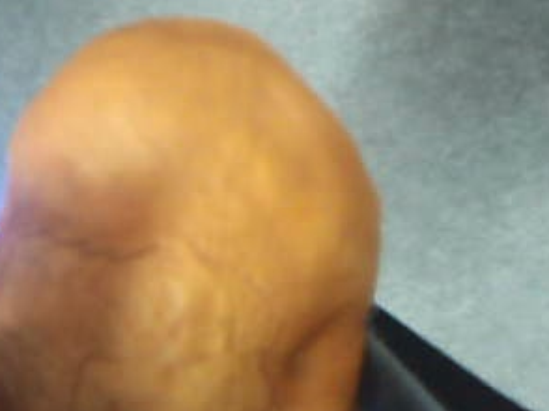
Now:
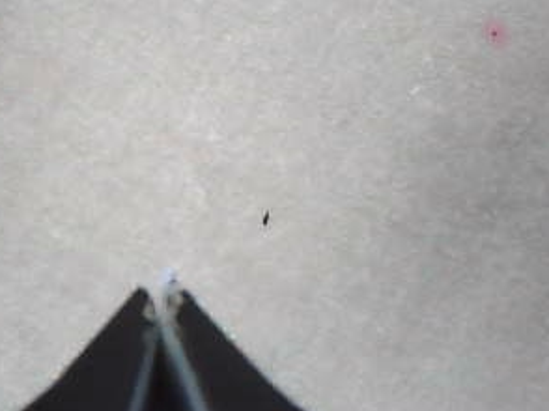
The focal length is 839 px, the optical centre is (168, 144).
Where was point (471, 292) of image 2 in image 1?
out of view
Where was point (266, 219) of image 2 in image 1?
out of view
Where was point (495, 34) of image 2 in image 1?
out of view
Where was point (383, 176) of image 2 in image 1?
out of view
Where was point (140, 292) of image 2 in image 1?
on the gripper
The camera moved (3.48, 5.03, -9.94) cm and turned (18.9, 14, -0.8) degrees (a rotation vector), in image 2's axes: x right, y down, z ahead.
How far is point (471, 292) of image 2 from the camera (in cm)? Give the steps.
Same point in image 1: out of view, so can't triangulate
Depth by eye ≈ 35.4 cm
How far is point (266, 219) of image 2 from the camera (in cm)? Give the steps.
Same point in image 1: out of view, so can't triangulate
Depth by eye ≈ 35.7 cm
